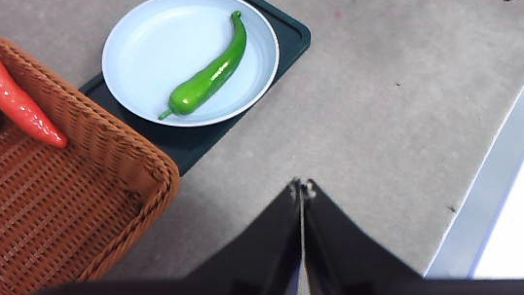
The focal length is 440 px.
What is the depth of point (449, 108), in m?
0.53
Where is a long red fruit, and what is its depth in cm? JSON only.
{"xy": [18, 105], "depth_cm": 44.2}
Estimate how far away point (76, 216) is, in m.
0.42
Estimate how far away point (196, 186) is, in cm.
45.9
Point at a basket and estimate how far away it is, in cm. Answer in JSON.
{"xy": [72, 202], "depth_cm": 43.0}
